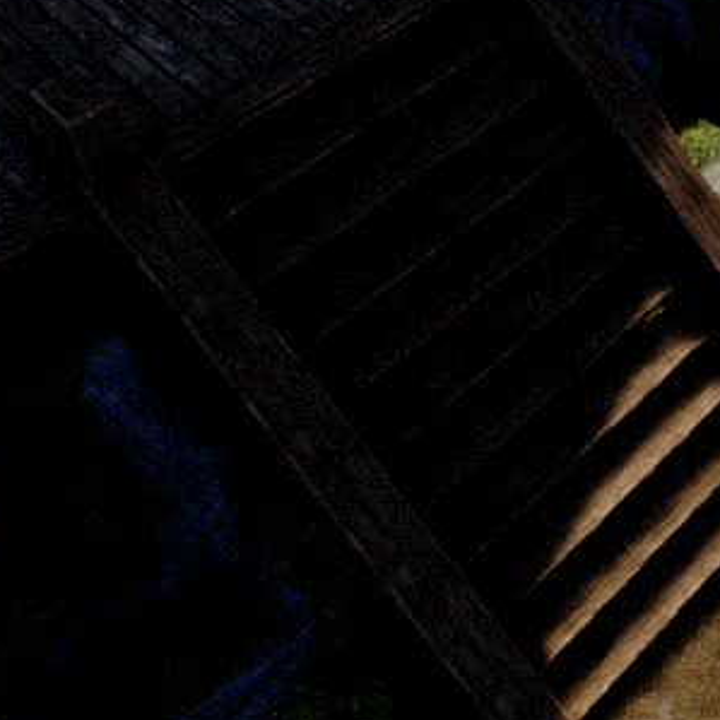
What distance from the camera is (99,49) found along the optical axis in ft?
15.9

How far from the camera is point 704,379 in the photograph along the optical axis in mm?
5178

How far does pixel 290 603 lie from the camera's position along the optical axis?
13.8 ft

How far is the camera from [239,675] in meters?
3.80

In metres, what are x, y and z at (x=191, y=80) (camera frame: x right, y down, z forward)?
(-1.01, -1.65, 4.65)

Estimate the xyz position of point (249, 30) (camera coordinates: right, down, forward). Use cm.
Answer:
(-69, -205, 489)

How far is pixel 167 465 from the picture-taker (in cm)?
395

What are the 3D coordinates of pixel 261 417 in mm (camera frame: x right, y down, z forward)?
(-517, 311, 4010)

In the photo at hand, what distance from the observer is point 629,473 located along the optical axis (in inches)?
190

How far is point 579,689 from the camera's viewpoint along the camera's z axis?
4.51m

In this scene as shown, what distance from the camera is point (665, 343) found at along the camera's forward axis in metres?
5.13

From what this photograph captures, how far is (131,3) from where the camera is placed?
5115 millimetres
